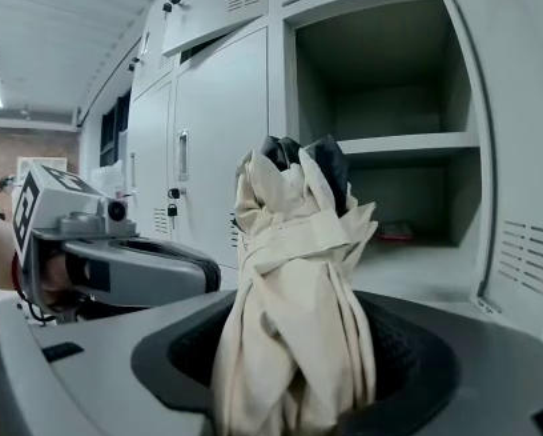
distance from camera to the folded cream umbrella at 293,326: 8 cm.
the shelf at 406,143 camera distance: 23 cm.
camera range to point 197,139: 37 cm.
the shelf at 406,143 / the folded cream umbrella at 293,326 distance: 27 cm.
point 373,286 depth (from camera): 27 cm.
